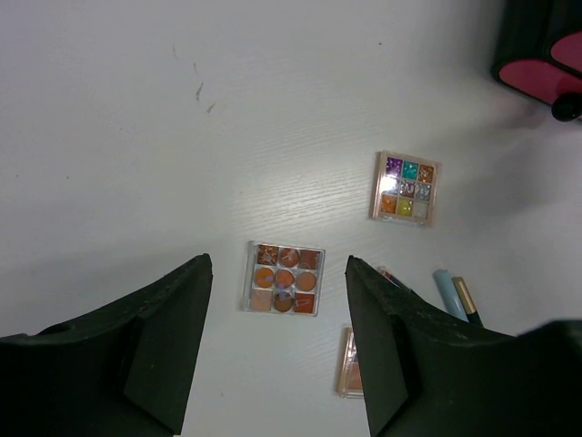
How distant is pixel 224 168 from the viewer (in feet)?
1.06

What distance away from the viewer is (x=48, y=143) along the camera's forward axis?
0.937 feet

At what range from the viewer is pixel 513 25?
37.4cm

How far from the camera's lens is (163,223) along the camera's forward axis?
1.016 ft

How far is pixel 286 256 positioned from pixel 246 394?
13.4cm

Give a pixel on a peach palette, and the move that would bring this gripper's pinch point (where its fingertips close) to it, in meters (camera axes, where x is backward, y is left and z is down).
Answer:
[350, 365], offset (-0.207, -0.063, 0.128)

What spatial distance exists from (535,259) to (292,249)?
0.30 meters

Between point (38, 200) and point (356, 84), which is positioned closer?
point (38, 200)

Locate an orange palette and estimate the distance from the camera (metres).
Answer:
(284, 278), 0.337 metres

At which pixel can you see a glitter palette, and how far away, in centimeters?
[406, 188], 37.1 centimeters

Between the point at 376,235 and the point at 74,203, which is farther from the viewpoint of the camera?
the point at 376,235

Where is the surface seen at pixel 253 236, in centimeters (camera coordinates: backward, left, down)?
(-33.1, 3.8, 1.6)

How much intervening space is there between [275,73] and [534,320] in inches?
16.02

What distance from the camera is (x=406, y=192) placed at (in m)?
0.37

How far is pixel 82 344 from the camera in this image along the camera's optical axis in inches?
2.40

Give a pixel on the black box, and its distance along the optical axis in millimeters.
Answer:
[541, 37], 339 millimeters

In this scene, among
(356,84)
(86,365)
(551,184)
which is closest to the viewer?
(86,365)

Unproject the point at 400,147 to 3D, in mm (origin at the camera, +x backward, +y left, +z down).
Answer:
(-371, -111, -74)

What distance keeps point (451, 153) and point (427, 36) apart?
0.417 feet

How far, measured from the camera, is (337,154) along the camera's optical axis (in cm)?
35.3

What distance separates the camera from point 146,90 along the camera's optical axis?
30.5 centimetres
